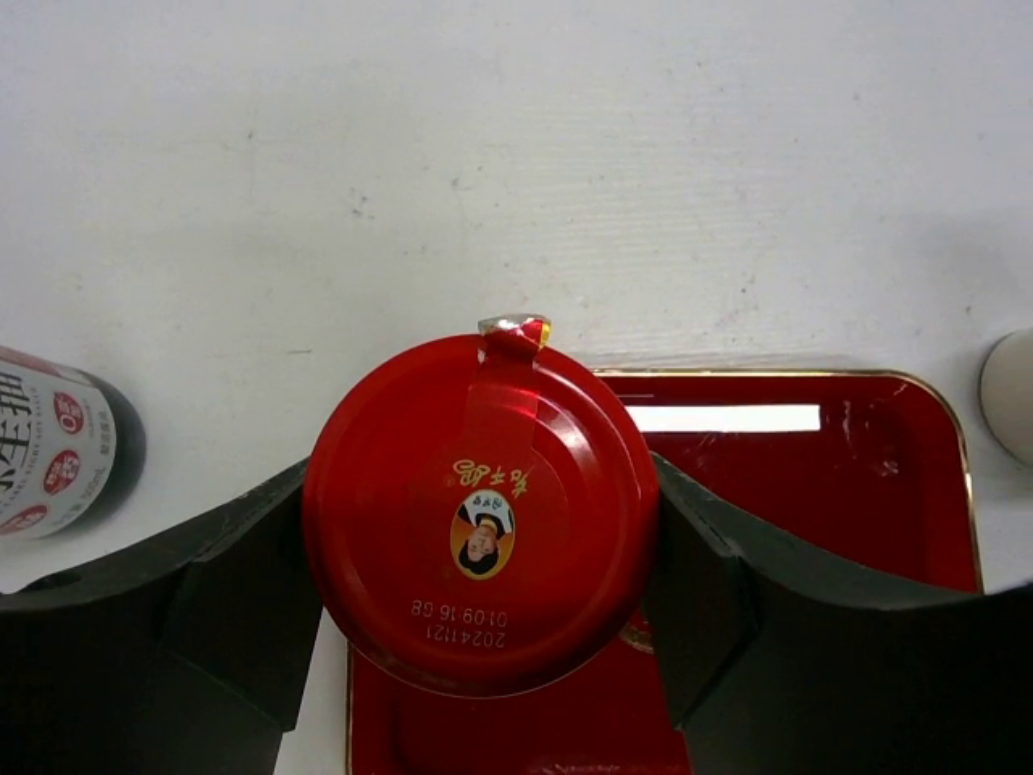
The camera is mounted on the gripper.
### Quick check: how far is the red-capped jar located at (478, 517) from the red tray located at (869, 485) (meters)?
About 0.216 meters.

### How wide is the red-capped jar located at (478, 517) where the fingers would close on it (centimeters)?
About 6.4 centimeters.

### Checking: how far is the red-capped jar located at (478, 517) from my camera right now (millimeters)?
About 110 millimeters.

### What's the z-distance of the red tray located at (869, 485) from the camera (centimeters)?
About 25.9 centimeters.

